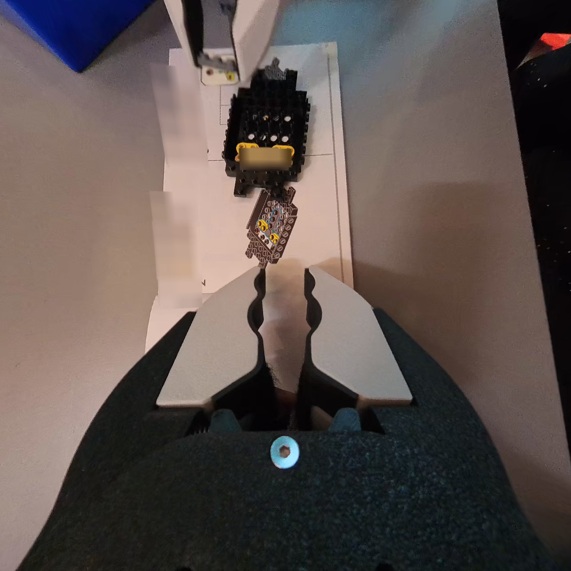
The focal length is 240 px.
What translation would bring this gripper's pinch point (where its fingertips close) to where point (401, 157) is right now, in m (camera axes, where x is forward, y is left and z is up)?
(0.025, -0.082, 0.082)

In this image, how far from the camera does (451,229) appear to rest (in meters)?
0.160

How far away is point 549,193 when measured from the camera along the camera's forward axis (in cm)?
16.3

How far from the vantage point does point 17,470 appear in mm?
145

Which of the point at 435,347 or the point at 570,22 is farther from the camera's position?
the point at 570,22

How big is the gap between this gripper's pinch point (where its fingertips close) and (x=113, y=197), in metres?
0.136

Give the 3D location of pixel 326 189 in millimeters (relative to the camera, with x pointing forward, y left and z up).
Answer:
(165, -28, 66)

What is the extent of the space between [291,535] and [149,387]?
50mm

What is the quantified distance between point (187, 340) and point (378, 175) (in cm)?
16.1

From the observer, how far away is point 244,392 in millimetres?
70

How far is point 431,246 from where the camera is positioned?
159mm

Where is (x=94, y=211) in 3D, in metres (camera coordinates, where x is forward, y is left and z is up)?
(0.169, 0.135, 0.052)

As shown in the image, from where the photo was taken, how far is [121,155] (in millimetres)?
175

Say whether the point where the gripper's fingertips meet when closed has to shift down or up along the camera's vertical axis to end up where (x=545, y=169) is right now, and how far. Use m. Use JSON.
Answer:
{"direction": "up", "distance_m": 0.072}

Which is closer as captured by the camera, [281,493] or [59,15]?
[281,493]

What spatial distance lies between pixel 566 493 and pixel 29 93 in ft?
1.468

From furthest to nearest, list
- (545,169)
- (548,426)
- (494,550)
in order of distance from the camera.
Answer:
(545,169), (548,426), (494,550)

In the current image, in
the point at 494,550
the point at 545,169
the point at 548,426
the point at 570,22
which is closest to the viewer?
the point at 494,550

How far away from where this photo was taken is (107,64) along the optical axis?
187mm

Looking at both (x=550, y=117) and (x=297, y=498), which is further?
(x=550, y=117)

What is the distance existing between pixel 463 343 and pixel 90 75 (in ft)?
1.087

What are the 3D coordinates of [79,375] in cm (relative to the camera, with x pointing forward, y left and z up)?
(15.2, 13.1, -5.7)

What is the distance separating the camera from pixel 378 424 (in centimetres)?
6.0

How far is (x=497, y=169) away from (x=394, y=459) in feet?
0.677

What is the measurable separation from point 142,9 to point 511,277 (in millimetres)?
339

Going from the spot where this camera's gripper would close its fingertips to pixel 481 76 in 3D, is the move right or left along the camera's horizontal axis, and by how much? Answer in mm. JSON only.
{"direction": "right", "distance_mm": 144}

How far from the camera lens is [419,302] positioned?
15.4cm
